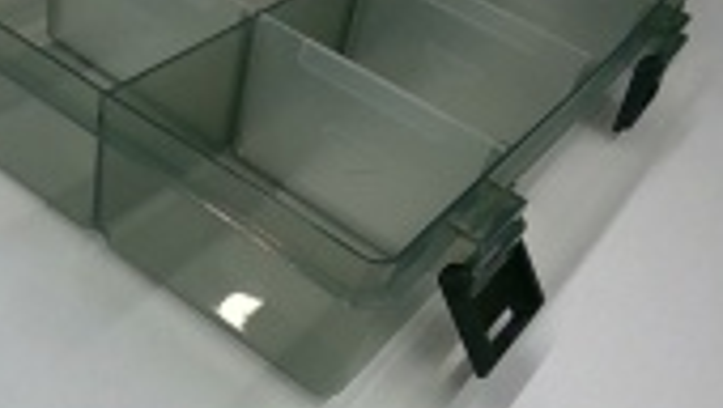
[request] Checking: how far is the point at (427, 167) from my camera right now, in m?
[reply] roughly 0.20m
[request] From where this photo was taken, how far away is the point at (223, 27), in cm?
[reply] roughly 21cm
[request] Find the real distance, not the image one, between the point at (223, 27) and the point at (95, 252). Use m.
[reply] roughly 0.06m
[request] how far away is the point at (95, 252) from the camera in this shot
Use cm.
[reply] roughly 20cm
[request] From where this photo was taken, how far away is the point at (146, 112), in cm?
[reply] roughly 17cm
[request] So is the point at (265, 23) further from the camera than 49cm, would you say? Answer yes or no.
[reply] no
